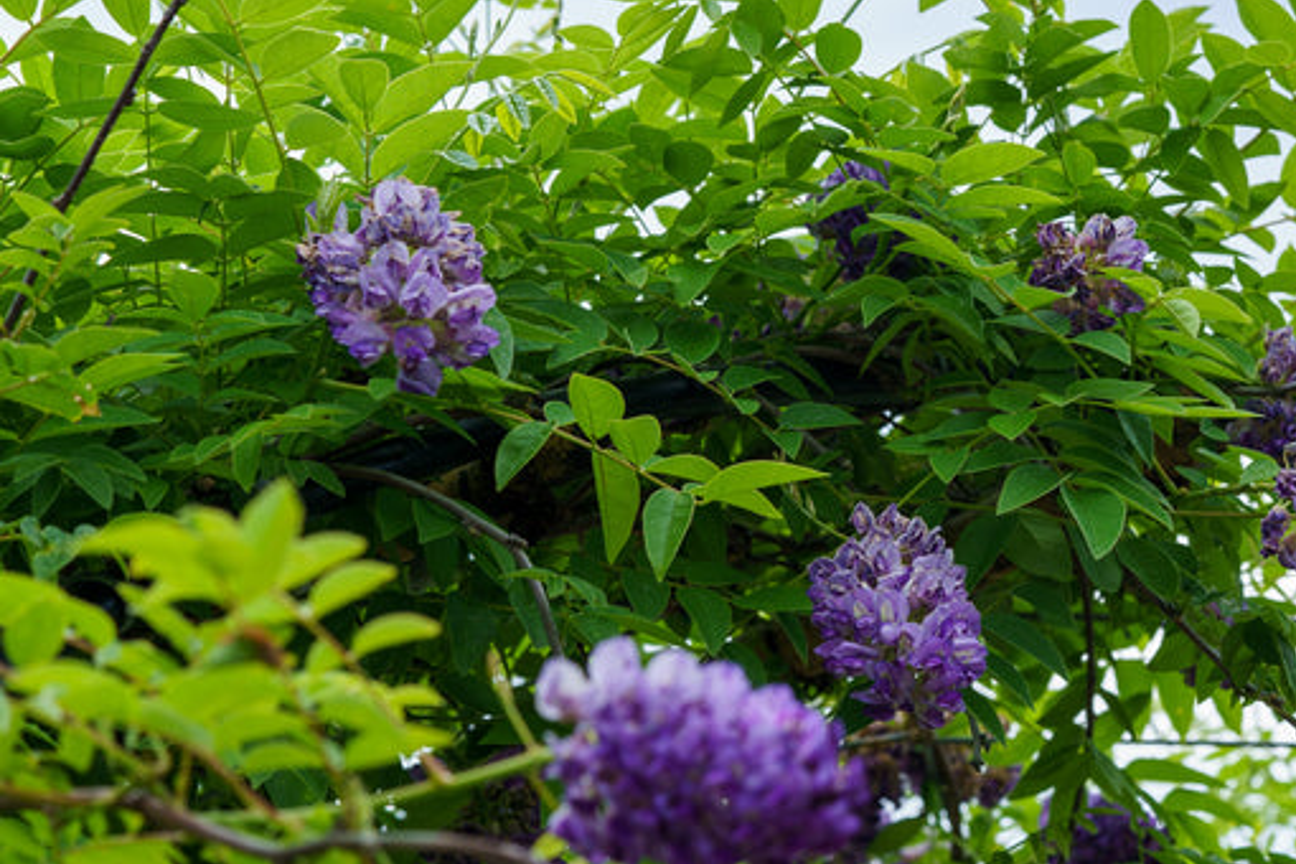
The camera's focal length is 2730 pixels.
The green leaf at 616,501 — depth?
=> 113 cm
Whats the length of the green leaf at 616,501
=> 4 cm
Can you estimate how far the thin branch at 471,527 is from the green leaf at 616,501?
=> 6 cm
